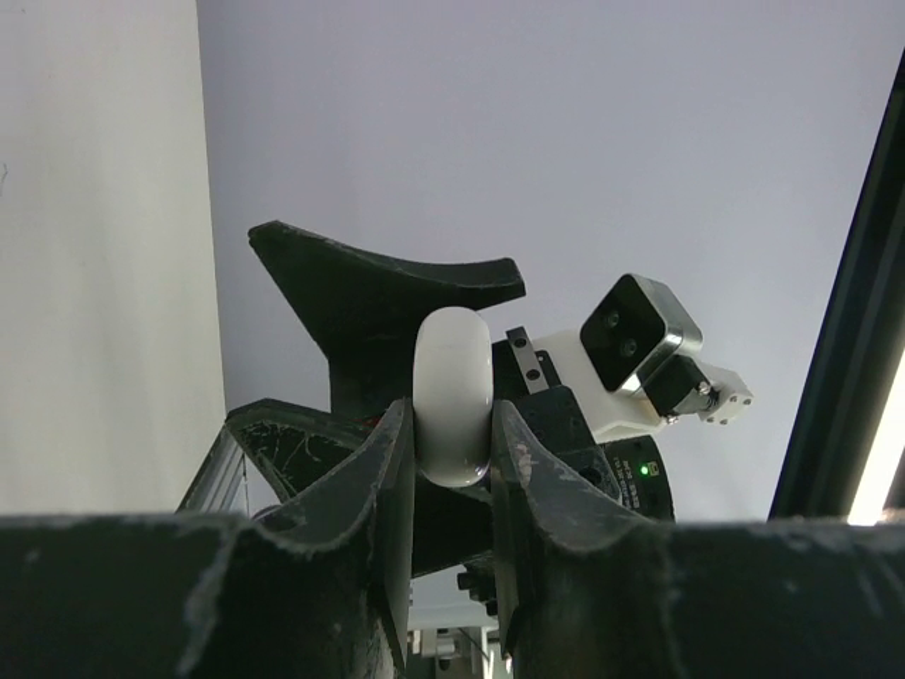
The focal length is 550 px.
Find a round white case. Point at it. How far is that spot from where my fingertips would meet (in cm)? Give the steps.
Where the fingertips would meet: at (452, 409), depth ≈ 14.9 cm
Round white case: at (453, 389), depth ≈ 13.3 cm
Ahead = object depth - fingertip depth = 13.3 - 14.9 = -1.6 cm
Right of the fingertips ≈ 0.0 cm
Down from the fingertips ≈ -0.7 cm
Straight-line distance = √(ahead² + right² + down²) = √((-1.6)² + 0.0² + (-0.7)²) = 1.7 cm
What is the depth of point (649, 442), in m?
0.278
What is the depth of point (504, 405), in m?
0.139
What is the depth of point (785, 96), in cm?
74.5
